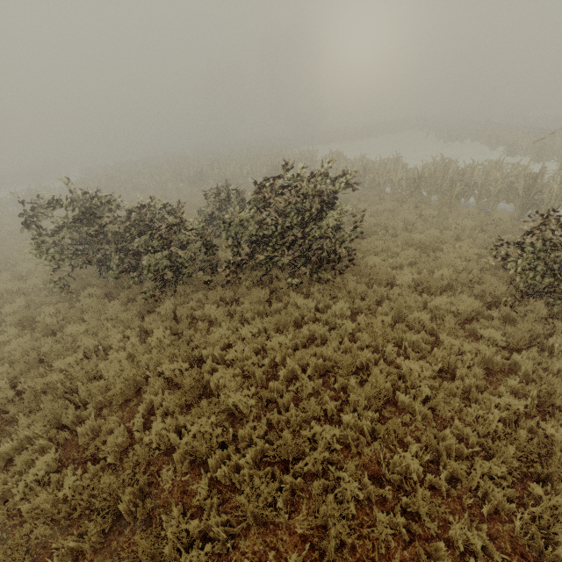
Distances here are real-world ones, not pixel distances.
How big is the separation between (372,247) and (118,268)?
9488mm

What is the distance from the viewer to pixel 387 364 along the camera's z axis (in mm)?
5984

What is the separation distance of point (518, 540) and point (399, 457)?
1486 millimetres

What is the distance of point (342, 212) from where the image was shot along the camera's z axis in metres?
8.71

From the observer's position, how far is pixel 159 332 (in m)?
6.91

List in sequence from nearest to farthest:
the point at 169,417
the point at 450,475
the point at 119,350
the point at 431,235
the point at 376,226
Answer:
the point at 450,475 → the point at 169,417 → the point at 119,350 → the point at 431,235 → the point at 376,226

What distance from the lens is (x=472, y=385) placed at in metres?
5.09

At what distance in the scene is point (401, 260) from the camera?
905 cm

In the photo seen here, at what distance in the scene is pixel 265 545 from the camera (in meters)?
3.68

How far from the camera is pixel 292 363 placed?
5824 mm

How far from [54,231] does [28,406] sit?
569 cm

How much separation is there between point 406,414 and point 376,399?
2.23ft

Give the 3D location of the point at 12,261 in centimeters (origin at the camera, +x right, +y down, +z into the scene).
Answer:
(-1196, -88, 1252)

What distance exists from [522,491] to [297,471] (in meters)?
3.11

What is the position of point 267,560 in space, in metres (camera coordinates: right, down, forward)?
(-0.17, 3.54, 3.56)

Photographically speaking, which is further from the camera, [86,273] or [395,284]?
[86,273]

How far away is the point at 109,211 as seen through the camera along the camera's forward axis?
9094mm

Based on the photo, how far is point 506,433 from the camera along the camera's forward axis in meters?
4.22

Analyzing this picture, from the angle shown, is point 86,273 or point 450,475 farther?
point 86,273

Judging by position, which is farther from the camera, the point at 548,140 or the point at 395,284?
the point at 548,140

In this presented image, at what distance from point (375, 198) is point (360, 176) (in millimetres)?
3822

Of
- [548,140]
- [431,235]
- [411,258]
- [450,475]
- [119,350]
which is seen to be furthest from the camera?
[548,140]

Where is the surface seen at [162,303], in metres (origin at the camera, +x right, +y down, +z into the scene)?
(-3.44, 0.65, 8.19)
